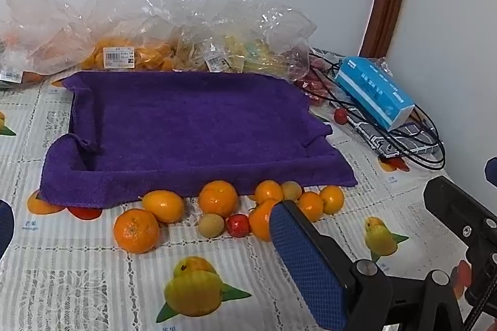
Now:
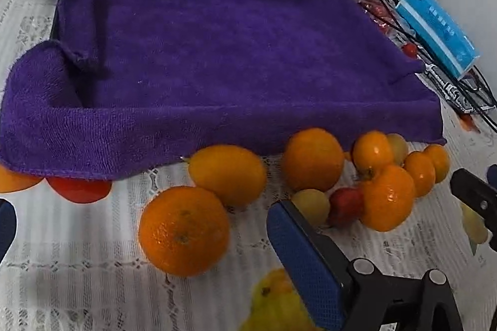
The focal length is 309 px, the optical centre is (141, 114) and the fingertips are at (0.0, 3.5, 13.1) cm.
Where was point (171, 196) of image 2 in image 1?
[127, 212]
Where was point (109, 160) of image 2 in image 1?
[100, 197]
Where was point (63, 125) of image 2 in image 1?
[77, 179]
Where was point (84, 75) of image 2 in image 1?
[88, 153]
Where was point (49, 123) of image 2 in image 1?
[69, 178]
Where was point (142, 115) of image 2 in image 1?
[118, 174]
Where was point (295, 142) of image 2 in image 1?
[205, 189]
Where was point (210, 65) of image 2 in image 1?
[165, 145]
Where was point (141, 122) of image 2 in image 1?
[117, 178]
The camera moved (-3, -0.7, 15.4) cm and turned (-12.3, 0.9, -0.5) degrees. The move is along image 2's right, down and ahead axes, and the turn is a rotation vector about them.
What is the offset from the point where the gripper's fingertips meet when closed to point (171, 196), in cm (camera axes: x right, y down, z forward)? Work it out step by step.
Same point in image 1: (127, 212)
Lens distortion: small
Corrected for the turn = (127, 212) rotated by (12.3, -0.9, 0.5) degrees = (122, 143)
Disparity in y = 143 - 196 = -53 px
Pixels from centre = 143 - 114 = 29 px
Depth = (focal length × move down - pixels from centre × move ahead) / disparity = (309 × (-0.7) - 29 × 15.4) / (-53) = (-216.3 - 446.6) / (-53) = -662.9 / (-53) = 12.5 cm
Right of the camera = (x - centre x) × depth / focal length = (171 - 141) × 12.5 / 309 = 1.2 cm
Down from the camera = (y - centre y) × depth / focal length = (196 - 114) × 12.5 / 309 = 3.3 cm
Offset = (right, down, depth) - fingertips = (1.2, 3.3, 12.5) - (0.0, 3.5, 13.1) = (1.2, -0.2, -0.6) cm
Between the fingers? yes
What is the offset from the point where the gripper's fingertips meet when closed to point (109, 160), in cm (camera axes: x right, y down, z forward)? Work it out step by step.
Same point in image 1: (100, 197)
Lens distortion: too large to triangulate
Depth ≈ 15.4 cm
Right of the camera = (x - centre x) × depth / focal length = (109 - 141) × 15.4 / 309 = -1.6 cm
Down from the camera = (y - centre y) × depth / focal length = (160 - 114) × 15.4 / 309 = 2.3 cm
Offset = (right, down, depth) - fingertips = (-1.6, 2.3, 15.4) - (0.0, 3.5, 13.1) = (-1.6, -1.2, 2.3) cm
Between the fingers? no
